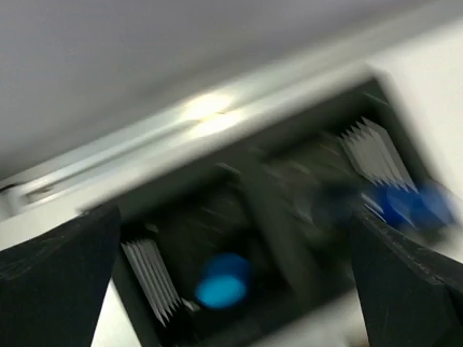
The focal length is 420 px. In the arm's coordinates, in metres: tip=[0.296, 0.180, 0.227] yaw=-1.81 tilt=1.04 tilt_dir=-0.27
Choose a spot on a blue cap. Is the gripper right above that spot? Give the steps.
Blue cap: at (222, 281)
Spot straight below the gripper: (227, 225)
Error right in the picture ~ -0.003 m
Error up in the picture ~ -0.032 m
Picture right, in the arm's axes = (cos(yaw), sin(yaw)) = (cos(-1.81), sin(-1.81)) = (-0.237, -0.972)
Picture up, in the arm's axes = (-sin(yaw), cos(yaw)) = (0.972, -0.237)
Move = error right * picture right + error up * picture up = -0.003 * (-0.237, -0.972) + (-0.032) * (0.972, -0.237) = (-0.030, 0.010) m
New position = tip + move = (0.296, 0.180) + (-0.030, 0.010) = (0.266, 0.190) m
Distance to move = sqrt((-0.030)**2 + 0.010**2) = 0.032 m
Lined up (within 0.02 m)? 0.032 >= 0.02, so no
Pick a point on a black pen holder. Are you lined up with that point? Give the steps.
Black pen holder: at (173, 341)
Spot straight below the gripper: (227, 225)
Error right in the picture ~ -0.029 m
Error up in the picture ~ -0.064 m
Picture right, in the arm's axes = (cos(yaw), sin(yaw)) = (cos(-1.81), sin(-1.81)) = (-0.237, -0.972)
Picture up, in the arm's axes = (-sin(yaw), cos(yaw)) = (0.972, -0.237)
Move = error right * picture right + error up * picture up = -0.029 * (-0.237, -0.972) + (-0.064) * (0.972, -0.237) = (-0.055, 0.043) m
New position = tip + move = (0.296, 0.180) + (-0.055, 0.043) = (0.241, 0.223) m
Distance to move = sqrt((-0.055)**2 + 0.043**2) = 0.070 m
Lined up (within 0.02 m)? 0.070 >= 0.02, so no
